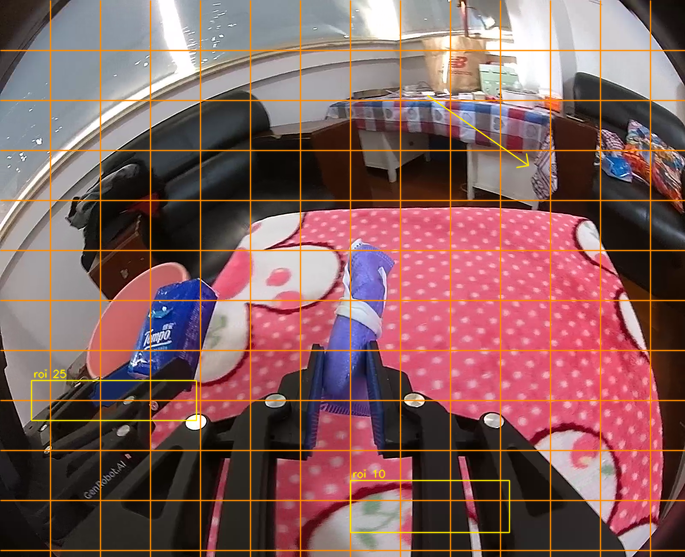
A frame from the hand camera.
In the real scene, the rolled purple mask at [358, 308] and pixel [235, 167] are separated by 42.3 inches, point to point.
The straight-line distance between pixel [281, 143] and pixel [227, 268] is 26.3 inches.
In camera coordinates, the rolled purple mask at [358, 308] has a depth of 5.0 inches.
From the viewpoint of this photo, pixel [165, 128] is 31.7 inches away.
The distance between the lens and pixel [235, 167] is 38.0 inches.
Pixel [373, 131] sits 53.4 inches from the camera.
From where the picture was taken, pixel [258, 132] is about 40.1 inches away.
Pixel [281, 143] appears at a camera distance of 31.9 inches.
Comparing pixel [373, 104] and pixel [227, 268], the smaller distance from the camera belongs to pixel [227, 268].
